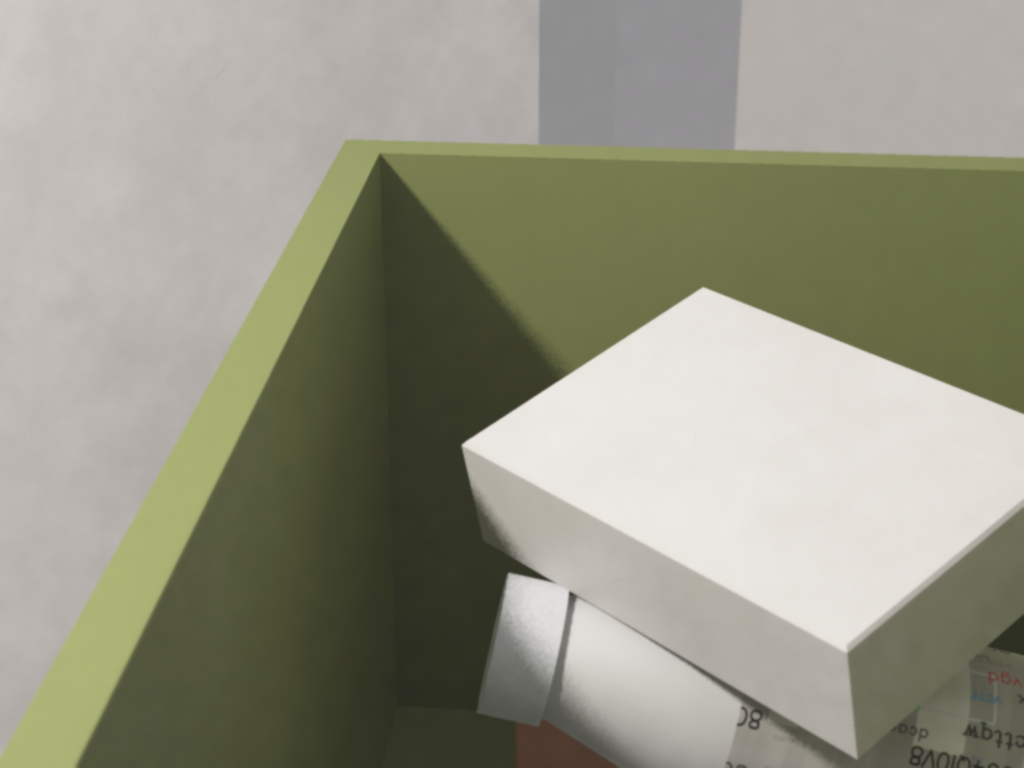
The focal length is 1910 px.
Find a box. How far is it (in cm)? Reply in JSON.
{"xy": [770, 510], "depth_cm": 36.6}
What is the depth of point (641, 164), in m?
0.476
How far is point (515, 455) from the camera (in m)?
0.395
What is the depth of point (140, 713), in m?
0.279
